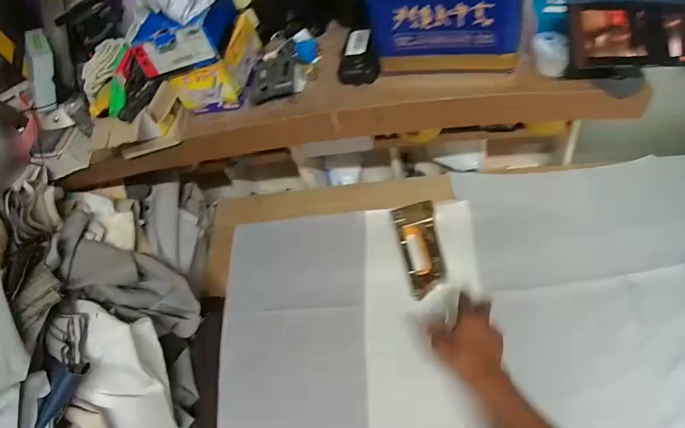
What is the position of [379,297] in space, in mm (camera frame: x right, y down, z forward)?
(60, 139, 699)

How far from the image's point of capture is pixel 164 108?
0.497 meters

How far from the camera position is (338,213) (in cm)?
81.2

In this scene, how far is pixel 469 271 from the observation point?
0.684 m

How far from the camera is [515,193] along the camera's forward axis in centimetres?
72.5

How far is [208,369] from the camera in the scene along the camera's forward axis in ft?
2.380

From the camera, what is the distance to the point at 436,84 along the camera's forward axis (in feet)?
1.623

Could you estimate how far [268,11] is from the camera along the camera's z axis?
0.602 metres

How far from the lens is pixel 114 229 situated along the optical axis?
630 mm

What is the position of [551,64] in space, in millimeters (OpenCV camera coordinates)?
(238, -180, 430)

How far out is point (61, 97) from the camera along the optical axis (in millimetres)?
529

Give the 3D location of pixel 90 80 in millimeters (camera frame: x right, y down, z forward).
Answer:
(-352, -181, 486)
